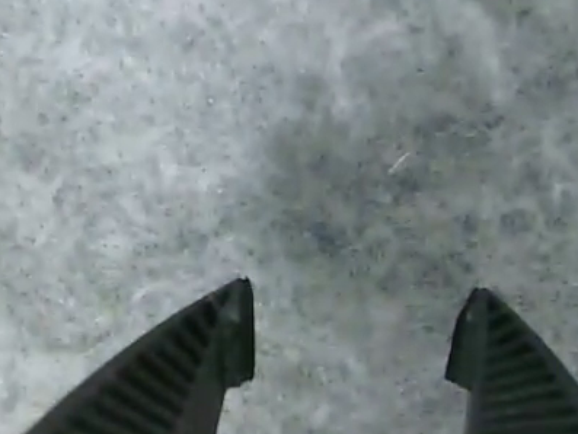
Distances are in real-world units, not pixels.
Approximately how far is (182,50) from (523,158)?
0.077m

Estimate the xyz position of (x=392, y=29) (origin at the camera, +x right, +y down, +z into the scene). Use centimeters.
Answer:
(2.2, -4.0, 13.8)

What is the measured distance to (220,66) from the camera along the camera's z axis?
143 millimetres

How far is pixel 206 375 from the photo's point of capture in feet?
0.347

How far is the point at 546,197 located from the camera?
5.43 inches

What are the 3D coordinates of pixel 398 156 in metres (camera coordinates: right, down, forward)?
(0.023, -0.013, 0.140)

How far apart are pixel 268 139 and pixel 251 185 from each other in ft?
0.036

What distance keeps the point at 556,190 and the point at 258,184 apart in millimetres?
63

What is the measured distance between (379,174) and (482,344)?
0.147 feet

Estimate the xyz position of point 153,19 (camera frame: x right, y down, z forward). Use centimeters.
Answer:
(-3.0, -4.3, 14.3)

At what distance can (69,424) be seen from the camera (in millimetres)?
90

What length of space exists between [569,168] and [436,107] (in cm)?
3.1

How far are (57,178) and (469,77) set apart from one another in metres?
0.093

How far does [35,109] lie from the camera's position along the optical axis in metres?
0.147

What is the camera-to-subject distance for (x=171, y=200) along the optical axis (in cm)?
14.6

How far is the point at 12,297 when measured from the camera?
0.151 metres

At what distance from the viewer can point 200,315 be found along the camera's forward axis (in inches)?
4.60

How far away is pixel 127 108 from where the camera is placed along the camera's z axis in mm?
145
